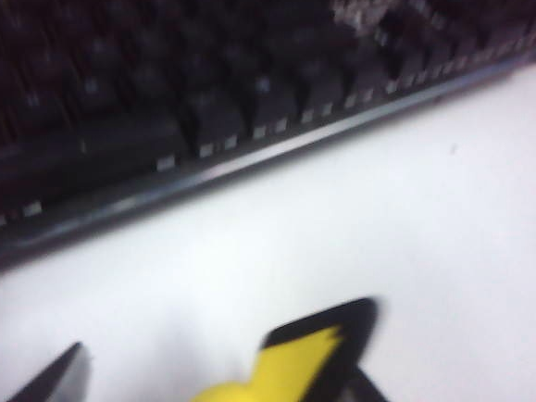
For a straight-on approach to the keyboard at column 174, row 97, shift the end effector 2 centimetres left and 3 centimetres up.
